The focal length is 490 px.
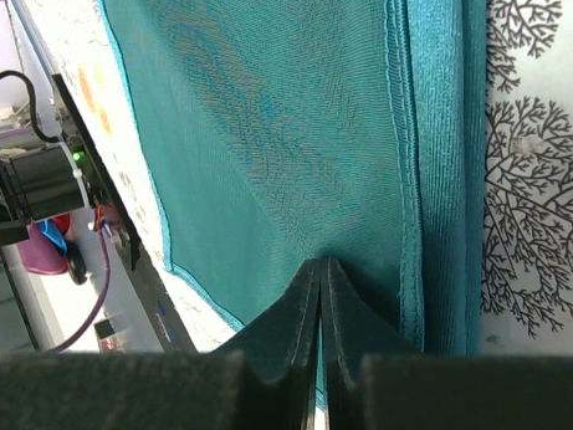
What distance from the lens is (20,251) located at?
34.12 inches

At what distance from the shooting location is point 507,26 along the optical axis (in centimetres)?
7.9

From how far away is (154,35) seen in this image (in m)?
0.205

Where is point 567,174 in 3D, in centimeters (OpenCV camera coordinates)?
(4.7, -0.7, 7.8)

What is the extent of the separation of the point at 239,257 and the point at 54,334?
231.9 centimetres

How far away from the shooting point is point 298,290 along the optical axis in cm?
11.3

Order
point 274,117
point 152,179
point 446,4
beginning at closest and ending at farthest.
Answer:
1. point 446,4
2. point 274,117
3. point 152,179

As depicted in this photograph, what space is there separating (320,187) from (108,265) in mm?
466

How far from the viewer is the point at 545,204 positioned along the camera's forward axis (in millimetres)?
84

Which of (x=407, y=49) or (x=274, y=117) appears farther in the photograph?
(x=274, y=117)

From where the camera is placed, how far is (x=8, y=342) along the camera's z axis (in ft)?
7.231

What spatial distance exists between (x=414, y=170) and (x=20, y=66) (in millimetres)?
773

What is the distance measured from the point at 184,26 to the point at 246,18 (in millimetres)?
44

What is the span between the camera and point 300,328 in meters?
0.091

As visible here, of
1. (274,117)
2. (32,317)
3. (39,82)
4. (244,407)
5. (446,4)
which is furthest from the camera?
(32,317)

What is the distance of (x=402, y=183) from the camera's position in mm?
99

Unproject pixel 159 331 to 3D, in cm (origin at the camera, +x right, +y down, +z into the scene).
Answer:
(-11.6, 10.7, 46.2)

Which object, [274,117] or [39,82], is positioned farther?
[39,82]

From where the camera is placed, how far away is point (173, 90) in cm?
21.4

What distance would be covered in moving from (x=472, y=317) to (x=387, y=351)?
0.034 m

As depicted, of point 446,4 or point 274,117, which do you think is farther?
point 274,117

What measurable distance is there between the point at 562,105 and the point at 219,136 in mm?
132

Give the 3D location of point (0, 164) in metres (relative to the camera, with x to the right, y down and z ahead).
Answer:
(-0.238, -0.042, 0.424)
